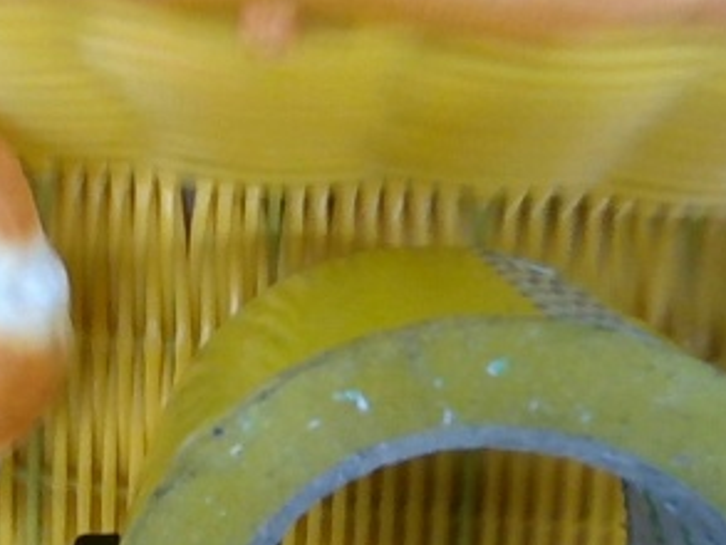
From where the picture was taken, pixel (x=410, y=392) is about 12.1 cm away.
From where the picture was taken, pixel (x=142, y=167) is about 18.6 cm away.
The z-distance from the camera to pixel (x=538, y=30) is 14.1 cm.
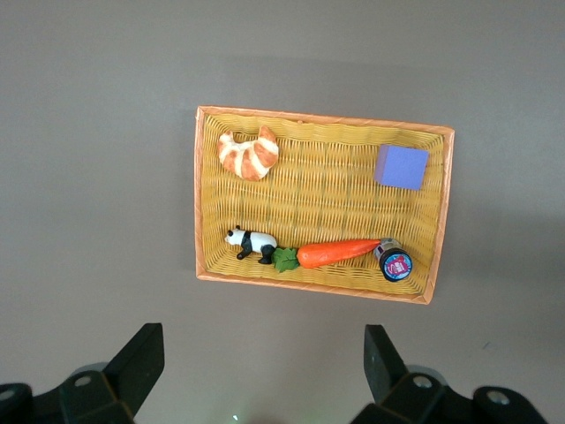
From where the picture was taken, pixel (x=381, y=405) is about 8.8 cm away.
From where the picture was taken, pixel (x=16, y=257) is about 66.2 cm away.
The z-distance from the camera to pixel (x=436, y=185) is 53.5 cm.
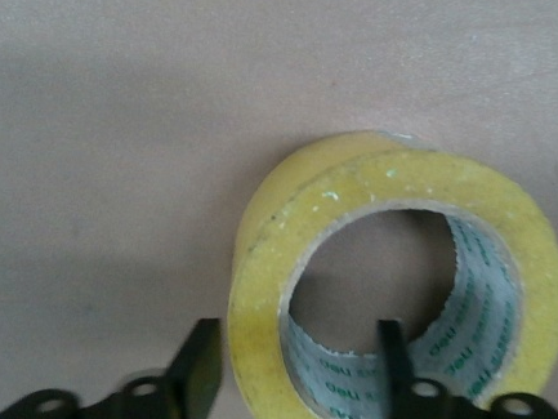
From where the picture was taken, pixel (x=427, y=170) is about 14.1 cm away.
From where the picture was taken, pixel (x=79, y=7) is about 16.5 cm away.
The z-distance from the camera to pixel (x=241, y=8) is 17.1 cm.
